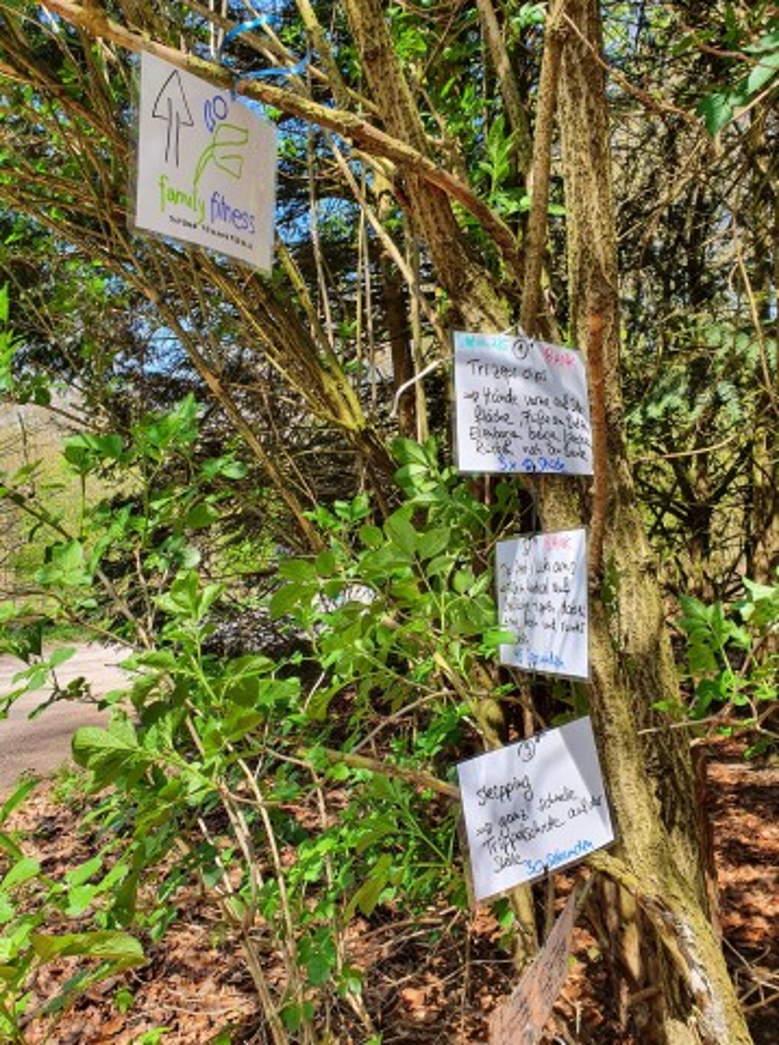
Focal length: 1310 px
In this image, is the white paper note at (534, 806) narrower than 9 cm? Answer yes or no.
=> No.
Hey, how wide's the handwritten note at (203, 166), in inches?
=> 6.0 in.
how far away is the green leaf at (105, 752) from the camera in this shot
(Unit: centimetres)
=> 120.9 cm.
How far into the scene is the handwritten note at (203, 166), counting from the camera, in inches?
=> 51.0 in.
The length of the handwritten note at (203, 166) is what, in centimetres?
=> 23.6 cm.
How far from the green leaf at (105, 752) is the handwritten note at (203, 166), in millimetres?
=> 575 mm.
